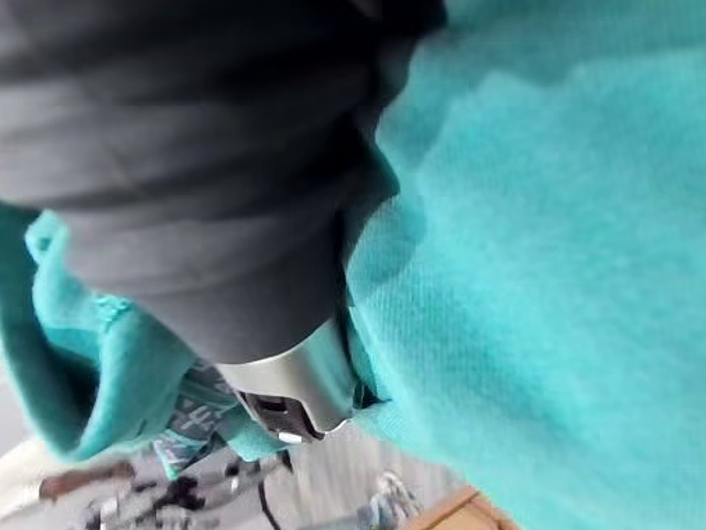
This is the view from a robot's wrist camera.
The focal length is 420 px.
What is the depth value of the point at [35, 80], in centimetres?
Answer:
~9.4 cm.
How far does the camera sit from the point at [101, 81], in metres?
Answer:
~0.094 m.
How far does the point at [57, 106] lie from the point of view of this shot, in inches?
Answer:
~3.9 in.
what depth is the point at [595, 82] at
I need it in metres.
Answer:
~0.081 m.
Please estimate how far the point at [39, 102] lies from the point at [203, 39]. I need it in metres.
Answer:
~0.040 m.
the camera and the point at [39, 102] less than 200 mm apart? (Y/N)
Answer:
Y.
